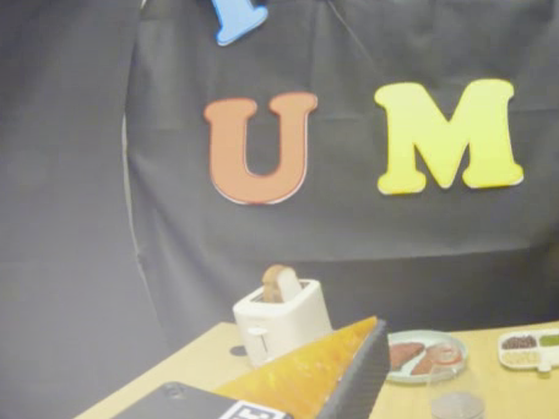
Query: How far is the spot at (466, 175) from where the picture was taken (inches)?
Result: About 33.4 in.
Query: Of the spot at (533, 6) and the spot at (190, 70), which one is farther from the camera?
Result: My answer is the spot at (190, 70).
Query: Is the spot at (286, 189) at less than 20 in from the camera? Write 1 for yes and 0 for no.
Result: 0
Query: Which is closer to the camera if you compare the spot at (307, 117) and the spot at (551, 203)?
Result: The spot at (551, 203) is the nearer one.
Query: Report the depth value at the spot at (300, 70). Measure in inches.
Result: Somewhere near 39.3 in.
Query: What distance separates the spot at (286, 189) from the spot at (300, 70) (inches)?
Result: Looks like 13.7 in.
